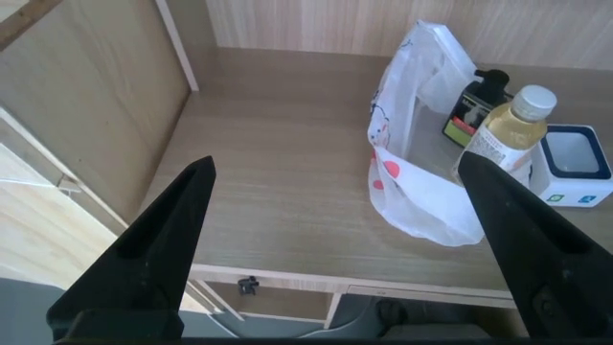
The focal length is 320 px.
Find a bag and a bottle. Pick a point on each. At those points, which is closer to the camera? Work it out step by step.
Bag: pixel (420, 201), depth ≈ 40.4 cm
Bottle: pixel (511, 130), depth ≈ 36.3 cm
Compare the depths: 36.3 < 40.4
Answer: bottle
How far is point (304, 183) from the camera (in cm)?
48.2
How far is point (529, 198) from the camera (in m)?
0.095
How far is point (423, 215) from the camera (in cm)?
40.5
